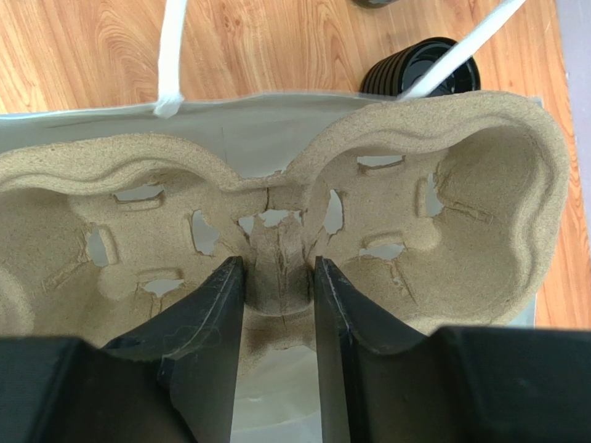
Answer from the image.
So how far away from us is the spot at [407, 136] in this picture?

Approximately 128 millimeters

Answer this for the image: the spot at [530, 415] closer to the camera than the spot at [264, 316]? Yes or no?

Yes

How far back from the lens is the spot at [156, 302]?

Approximately 174 millimeters

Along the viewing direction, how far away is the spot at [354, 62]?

Approximately 428 millimeters

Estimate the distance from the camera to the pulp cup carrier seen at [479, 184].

Approximately 162 millimeters

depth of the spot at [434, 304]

Approximately 170 millimeters

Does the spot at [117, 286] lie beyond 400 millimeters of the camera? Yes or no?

No

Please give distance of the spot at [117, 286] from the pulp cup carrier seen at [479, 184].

Approximately 159 millimeters

